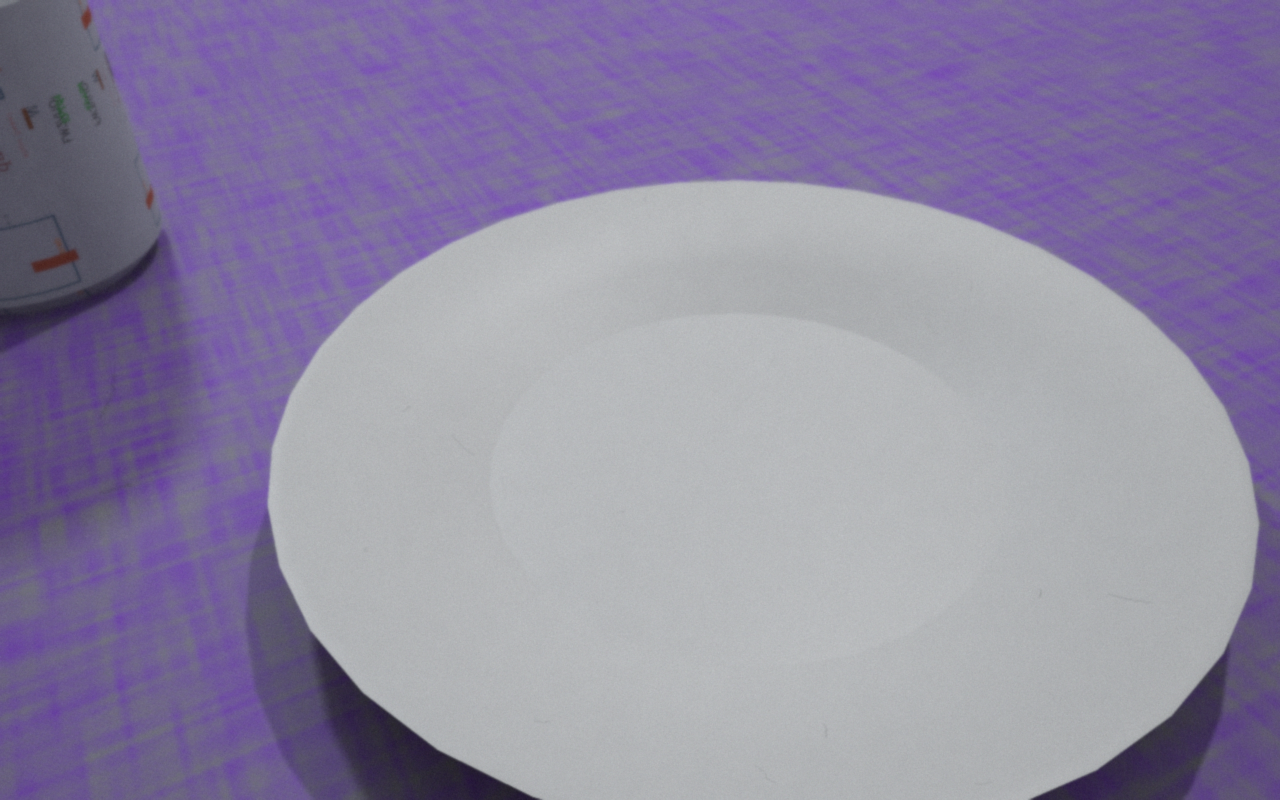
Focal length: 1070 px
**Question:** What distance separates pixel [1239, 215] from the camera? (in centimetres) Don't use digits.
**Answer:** thirty-two centimetres

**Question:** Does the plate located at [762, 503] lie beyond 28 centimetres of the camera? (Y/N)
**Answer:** N

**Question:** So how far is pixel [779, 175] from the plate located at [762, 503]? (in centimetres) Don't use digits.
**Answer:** sixteen centimetres

